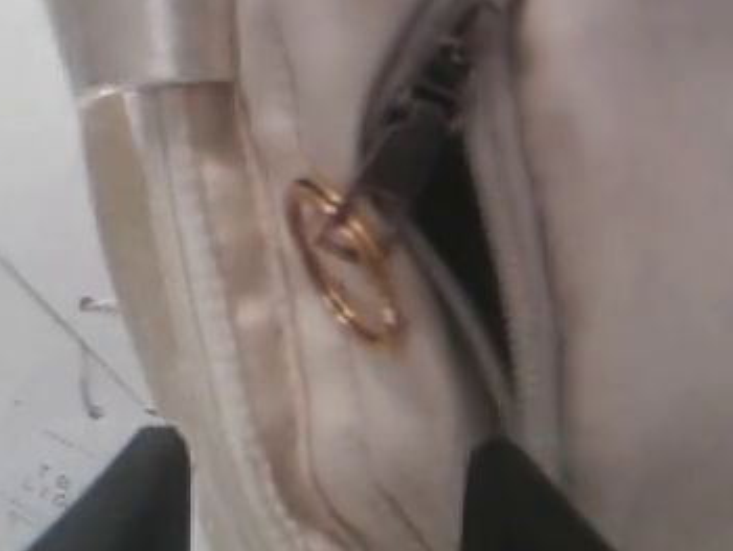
**Camera-to-surface at (453, 55) range? Report lengths in inches. Reply in plain English.**
The estimated depth of the surface at (453, 55) from the camera is 5.5 inches.

**At what distance from the camera does the surface at (681, 197) appear? Report lengths in inches. Reply in plain English.**
The depth of the surface at (681, 197) is 6.0 inches.

**Give me the range from the camera to the surface at (308, 359). Report lengths in inches. Reply in plain English.**
From the viewpoint of this photo, the surface at (308, 359) is 6.4 inches away.

**Distance of the surface at (495, 309) from the lens? Report lengths in inches. Reply in plain English.**
From the lens, the surface at (495, 309) is about 5.9 inches away.

**distance from the surface at (681, 197) to the surface at (606, 181)? Report lengths in inches. Reply in plain English.**
distance from the surface at (681, 197) to the surface at (606, 181) is roughly 0.5 inches

